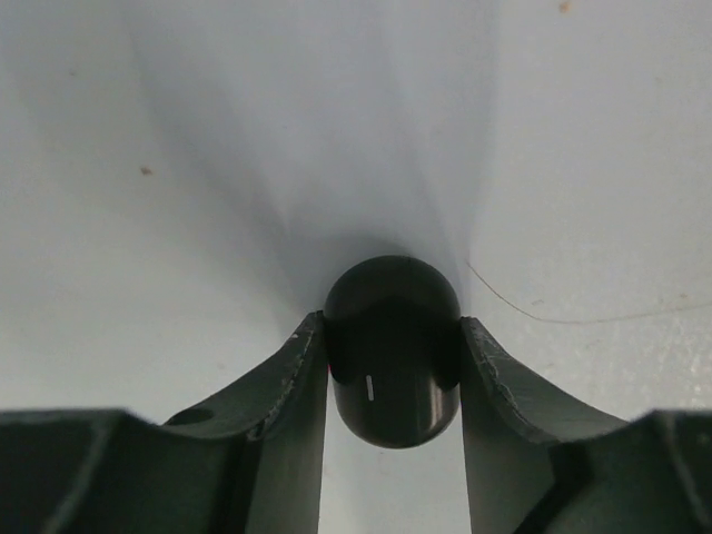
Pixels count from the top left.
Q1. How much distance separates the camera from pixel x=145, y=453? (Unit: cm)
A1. Relative to the camera, pixel x=145, y=453 sits at a depth of 4.2 cm.

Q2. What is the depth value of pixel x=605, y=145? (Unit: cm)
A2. The range from the camera to pixel x=605, y=145 is 12.3 cm.

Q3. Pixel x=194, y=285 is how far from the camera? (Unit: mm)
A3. From the lens, pixel x=194, y=285 is about 152 mm away.

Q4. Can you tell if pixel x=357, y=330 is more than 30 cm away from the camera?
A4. no

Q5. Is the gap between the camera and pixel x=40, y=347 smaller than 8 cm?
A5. no

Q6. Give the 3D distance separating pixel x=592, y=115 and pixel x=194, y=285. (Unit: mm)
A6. The vector from pixel x=592, y=115 to pixel x=194, y=285 has a length of 124 mm.

